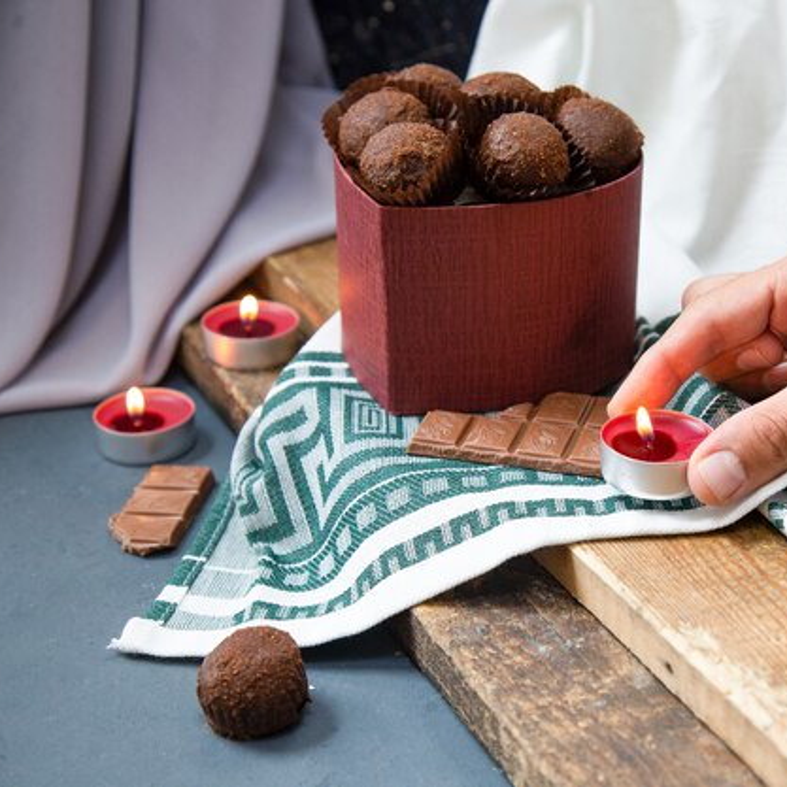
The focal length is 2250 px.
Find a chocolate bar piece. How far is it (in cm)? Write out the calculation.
Pixel: (519, 435)
Endpoints: (410, 440), (599, 433)
Span in pixels = sqrt((599 - 410)^2 + (440 - 433)^2) = 189 px
Real span ≈ 6.9 cm
Depth = focal length * real span / span in pixels = 2250 * 6.9 / 189 = 82.1 cm
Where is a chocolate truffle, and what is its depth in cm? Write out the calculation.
Pixel: (253, 684)
Endpoints: (217, 733), (287, 635)
Span in pixels = sqrt((287 - 217)^2 + (733 - 635)^2) = 120 px
Real span ≈ 3.9 cm
Depth = focal length * real span / span in pixels = 2250 * 3.9 / 120 = 73.1 cm
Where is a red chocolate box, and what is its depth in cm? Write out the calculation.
Pixel: (489, 295)
Endpoints: (342, 310), (633, 284)
Span in pixels = sqrt((633 - 342)^2 + (310 - 284)^2) = 292 px
Real span ≈ 10.8 cm
Depth = focal length * real span / span in pixels = 2250 * 10.8 / 292 = 83.2 cm
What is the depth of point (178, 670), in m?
0.770
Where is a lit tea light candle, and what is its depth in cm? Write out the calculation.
Pixel: (652, 452)
Endpoints: (602, 470), (710, 431)
Span in pixels = sqrt((710 - 602)^2 + (470 - 431)^2) = 115 px
Real span ≈ 4.0 cm
Depth = focal length * real span / span in pixels = 2250 * 4.0 / 115 = 78.3 cm
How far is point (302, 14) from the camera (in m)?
1.111
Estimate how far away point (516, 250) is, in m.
0.821
